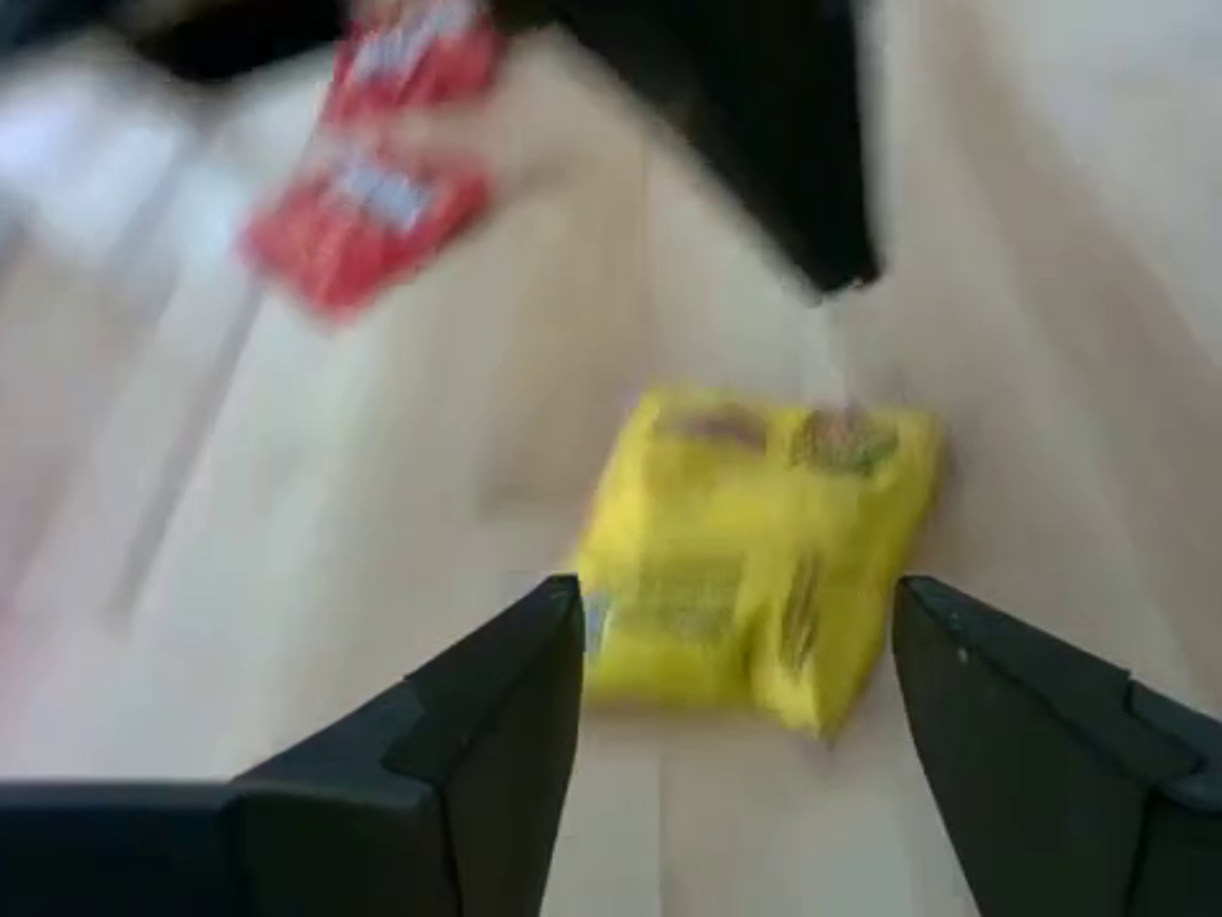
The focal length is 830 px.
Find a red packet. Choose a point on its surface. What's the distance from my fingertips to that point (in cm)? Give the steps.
Where the fingertips would meet: pixel (743, 610), depth ≈ 11.0 cm
Red packet: pixel (372, 212), depth ≈ 28.0 cm
Ahead = object depth - fingertip depth = 28.0 - 11.0 = 17.0 cm
Right of the fingertips ≈ -11.0 cm
Down from the fingertips ≈ -10.5 cm
Straight-line distance = √(ahead² + right² + down²) = √(17.0² + (-11.0)² + (-10.5)²) = 22.8 cm
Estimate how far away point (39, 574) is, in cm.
21.6
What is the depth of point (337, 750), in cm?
6.2
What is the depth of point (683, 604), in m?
0.15
